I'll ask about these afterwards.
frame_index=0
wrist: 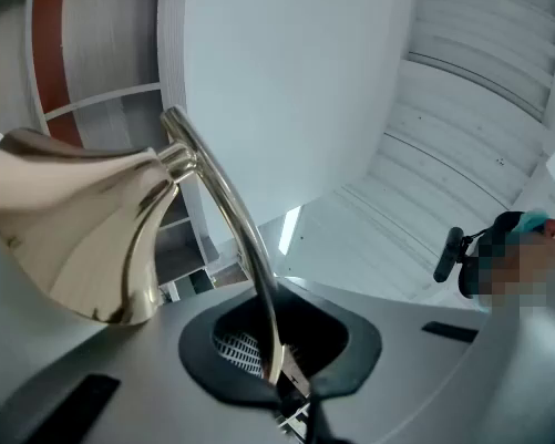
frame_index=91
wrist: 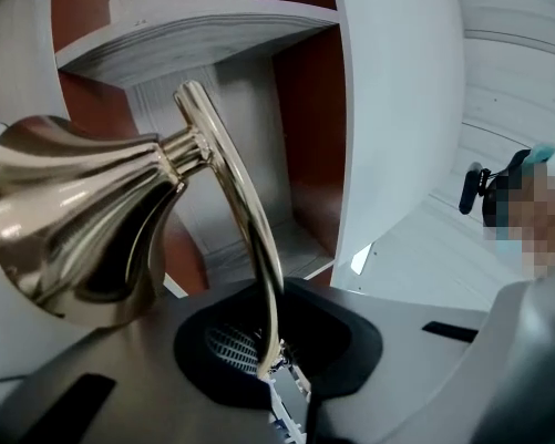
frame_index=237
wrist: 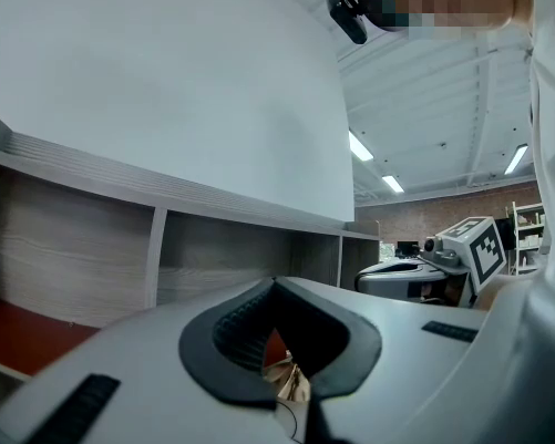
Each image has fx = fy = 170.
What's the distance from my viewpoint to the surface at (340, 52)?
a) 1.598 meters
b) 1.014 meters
b) 1.014 meters

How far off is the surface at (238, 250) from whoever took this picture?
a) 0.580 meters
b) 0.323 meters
b) 0.323 meters

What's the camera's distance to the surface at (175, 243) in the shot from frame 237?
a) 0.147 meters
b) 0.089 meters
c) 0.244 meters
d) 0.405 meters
c) 0.244 meters

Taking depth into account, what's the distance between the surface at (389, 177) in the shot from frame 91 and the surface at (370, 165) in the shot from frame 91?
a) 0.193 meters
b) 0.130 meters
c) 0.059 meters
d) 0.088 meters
b) 0.130 meters

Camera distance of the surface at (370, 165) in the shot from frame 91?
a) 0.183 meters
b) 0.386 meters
b) 0.386 meters

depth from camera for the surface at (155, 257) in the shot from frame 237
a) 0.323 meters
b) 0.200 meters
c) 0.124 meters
c) 0.124 meters

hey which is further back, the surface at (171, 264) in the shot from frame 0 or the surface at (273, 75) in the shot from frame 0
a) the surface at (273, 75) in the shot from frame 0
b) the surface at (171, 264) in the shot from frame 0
b) the surface at (171, 264) in the shot from frame 0

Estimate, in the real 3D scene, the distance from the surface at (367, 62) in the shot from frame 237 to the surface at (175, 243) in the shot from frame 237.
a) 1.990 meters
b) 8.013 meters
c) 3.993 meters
a) 1.990 meters

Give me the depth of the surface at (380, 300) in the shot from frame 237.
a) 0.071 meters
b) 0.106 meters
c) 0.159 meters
a) 0.071 meters

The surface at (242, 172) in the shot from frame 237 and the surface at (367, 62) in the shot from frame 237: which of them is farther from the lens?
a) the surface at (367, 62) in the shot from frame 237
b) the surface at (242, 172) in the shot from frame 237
a) the surface at (367, 62) in the shot from frame 237

